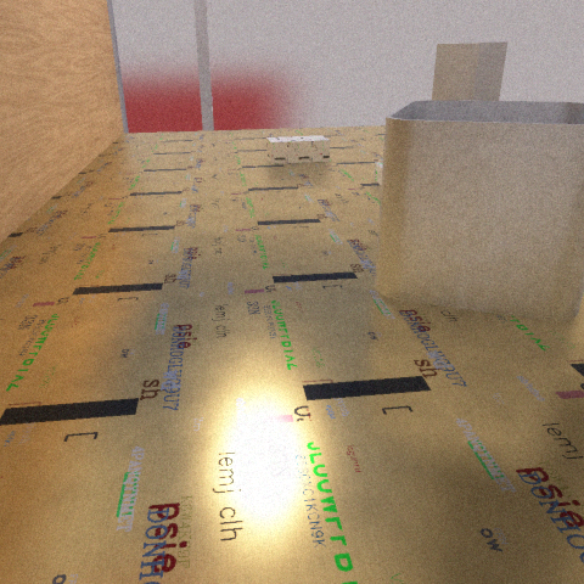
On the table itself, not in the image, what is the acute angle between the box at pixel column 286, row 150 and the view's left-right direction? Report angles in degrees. 11
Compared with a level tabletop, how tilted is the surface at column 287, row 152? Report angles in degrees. 90
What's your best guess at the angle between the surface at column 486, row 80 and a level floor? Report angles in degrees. 90
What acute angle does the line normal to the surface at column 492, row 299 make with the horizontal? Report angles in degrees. 0
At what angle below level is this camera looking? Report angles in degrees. 24
